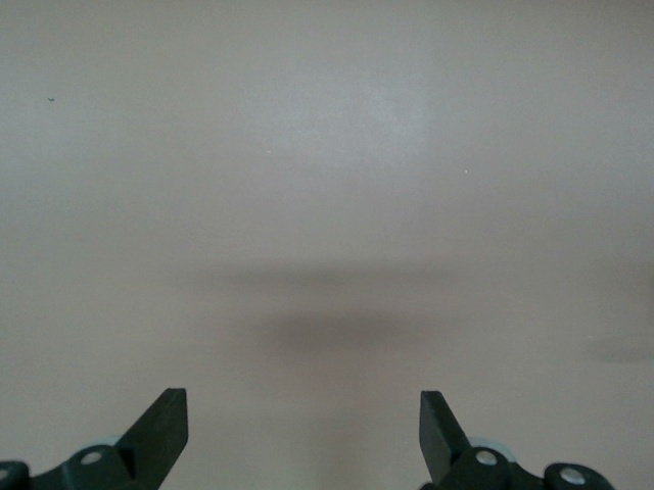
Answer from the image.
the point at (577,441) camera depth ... 60.9 centimeters
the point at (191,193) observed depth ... 56.1 centimeters
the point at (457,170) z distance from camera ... 54.1 centimeters
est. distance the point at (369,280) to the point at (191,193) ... 28.3 centimeters
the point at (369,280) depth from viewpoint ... 57.5 centimeters
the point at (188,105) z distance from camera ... 53.9 centimeters
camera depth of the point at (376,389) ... 60.6 centimeters
